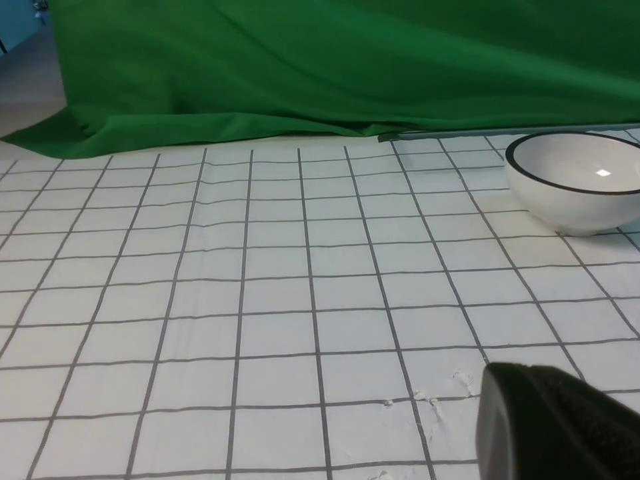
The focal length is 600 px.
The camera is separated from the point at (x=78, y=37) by 592 millimetres.
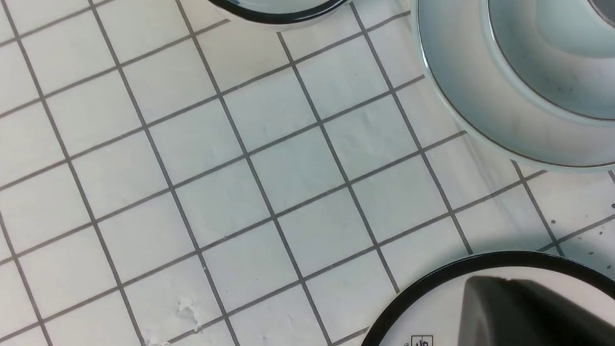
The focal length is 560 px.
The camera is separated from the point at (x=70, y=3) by 332 millimetres.
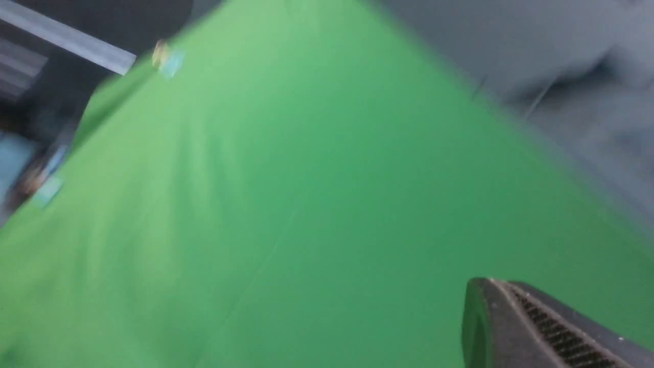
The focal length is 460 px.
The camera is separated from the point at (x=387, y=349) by 706 millimetres.
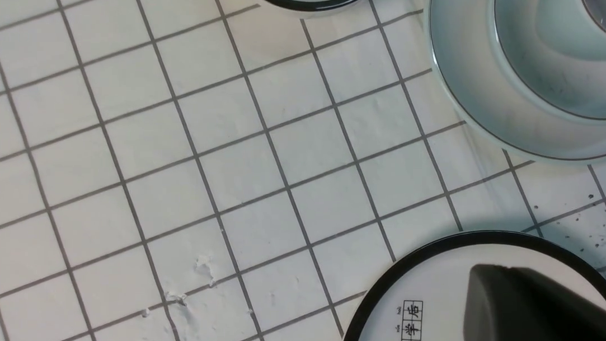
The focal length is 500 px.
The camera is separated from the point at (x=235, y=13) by 329 millimetres.
